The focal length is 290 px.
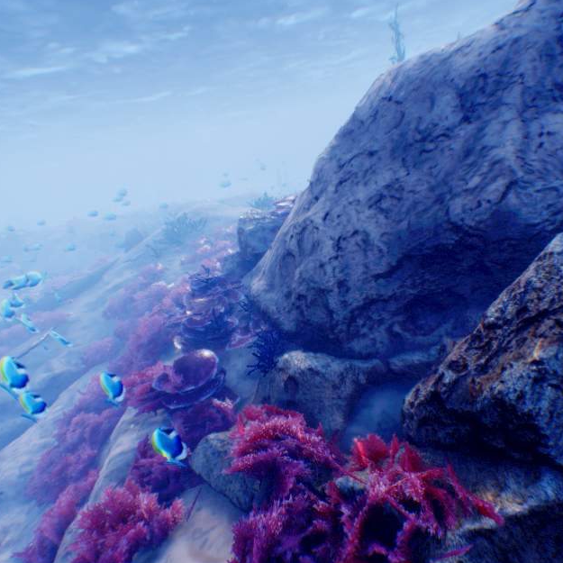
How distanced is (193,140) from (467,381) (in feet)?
285

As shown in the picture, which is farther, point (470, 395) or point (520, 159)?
point (520, 159)

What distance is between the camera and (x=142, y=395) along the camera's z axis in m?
5.11

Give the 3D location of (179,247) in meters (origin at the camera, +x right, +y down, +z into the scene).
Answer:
(-5.63, -1.88, 15.96)

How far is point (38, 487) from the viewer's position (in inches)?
259

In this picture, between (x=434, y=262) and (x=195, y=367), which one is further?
(x=195, y=367)

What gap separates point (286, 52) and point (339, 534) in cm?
3037

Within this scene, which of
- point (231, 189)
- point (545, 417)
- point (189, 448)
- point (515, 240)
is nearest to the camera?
point (545, 417)

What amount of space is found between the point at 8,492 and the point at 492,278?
1138 cm

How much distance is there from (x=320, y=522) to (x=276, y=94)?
4687cm

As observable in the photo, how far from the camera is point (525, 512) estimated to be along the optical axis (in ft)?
6.34

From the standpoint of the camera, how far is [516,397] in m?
2.08

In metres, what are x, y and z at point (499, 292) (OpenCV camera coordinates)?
(2.86, 0.14, 3.78)

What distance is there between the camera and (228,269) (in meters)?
9.20

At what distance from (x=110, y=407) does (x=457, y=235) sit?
893cm

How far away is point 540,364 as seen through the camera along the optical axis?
80.1 inches

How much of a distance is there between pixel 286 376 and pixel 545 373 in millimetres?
3166

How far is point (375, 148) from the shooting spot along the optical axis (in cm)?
467

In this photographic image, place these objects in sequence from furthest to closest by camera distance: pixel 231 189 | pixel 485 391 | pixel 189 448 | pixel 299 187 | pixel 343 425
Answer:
pixel 231 189
pixel 299 187
pixel 189 448
pixel 343 425
pixel 485 391

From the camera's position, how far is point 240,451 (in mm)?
3332

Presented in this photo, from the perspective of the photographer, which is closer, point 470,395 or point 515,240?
point 470,395

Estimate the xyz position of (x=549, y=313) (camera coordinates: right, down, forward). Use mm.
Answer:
(1994, 243, 2143)

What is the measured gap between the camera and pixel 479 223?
134 inches
